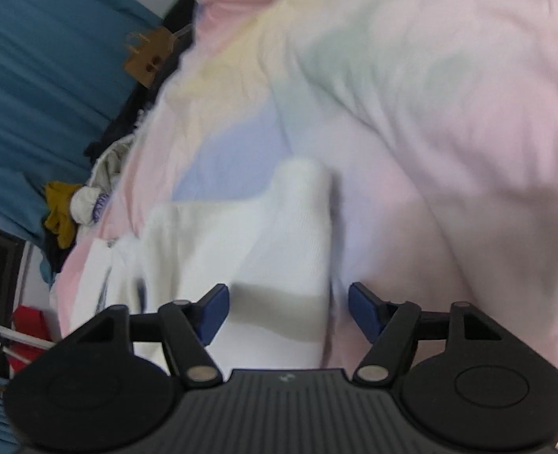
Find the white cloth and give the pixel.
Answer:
[268,252]

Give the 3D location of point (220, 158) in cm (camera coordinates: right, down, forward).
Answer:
(-6.0, -7.0, 28.8)

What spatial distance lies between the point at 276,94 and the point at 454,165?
0.624ft

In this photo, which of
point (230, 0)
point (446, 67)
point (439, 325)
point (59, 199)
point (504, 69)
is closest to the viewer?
point (439, 325)

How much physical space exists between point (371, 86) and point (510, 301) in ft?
0.540

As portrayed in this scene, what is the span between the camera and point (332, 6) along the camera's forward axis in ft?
0.811

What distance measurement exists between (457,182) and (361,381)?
0.123 m

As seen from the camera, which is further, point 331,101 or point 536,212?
point 331,101

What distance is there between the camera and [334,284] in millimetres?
174

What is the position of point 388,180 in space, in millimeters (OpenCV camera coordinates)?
(68, -29, 171)

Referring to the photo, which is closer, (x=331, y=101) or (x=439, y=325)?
(x=439, y=325)

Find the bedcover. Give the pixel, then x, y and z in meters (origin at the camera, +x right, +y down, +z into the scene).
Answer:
(460, 153), at (0.096, -0.039, 0.131)

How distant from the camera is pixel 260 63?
1.013ft

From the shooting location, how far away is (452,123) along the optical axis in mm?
135

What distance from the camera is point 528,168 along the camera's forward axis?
99mm

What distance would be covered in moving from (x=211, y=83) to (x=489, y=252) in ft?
1.241

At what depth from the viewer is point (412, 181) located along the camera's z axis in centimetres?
16.0

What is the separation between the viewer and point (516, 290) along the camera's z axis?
0.105 meters

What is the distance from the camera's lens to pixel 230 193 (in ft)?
0.862
